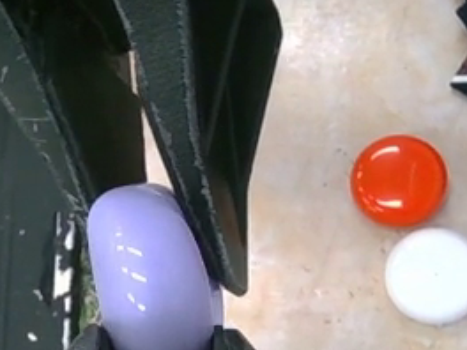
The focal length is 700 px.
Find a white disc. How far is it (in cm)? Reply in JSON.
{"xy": [437, 271], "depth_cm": 34.6}
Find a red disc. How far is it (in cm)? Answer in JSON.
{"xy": [397, 182], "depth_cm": 35.7}
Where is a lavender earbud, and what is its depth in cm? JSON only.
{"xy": [158, 294], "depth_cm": 13.1}
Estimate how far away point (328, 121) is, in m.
0.39
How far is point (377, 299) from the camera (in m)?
0.37
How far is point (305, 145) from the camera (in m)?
0.39
